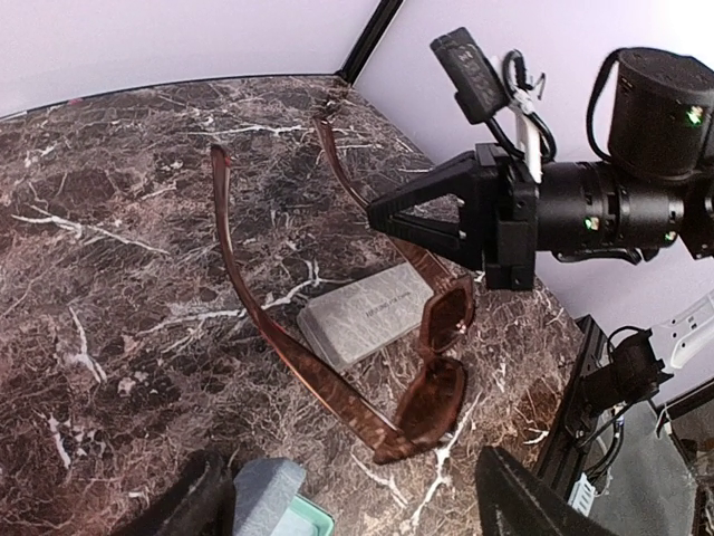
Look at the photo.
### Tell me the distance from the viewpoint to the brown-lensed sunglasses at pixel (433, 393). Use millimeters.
175 mm

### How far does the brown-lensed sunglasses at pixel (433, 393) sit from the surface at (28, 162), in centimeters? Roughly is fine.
44 cm

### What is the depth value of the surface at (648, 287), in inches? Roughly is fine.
22 in

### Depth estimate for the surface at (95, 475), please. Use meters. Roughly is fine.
0.20 m

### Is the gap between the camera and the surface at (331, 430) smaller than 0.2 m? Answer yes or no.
no

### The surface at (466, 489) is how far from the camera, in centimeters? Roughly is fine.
32 cm

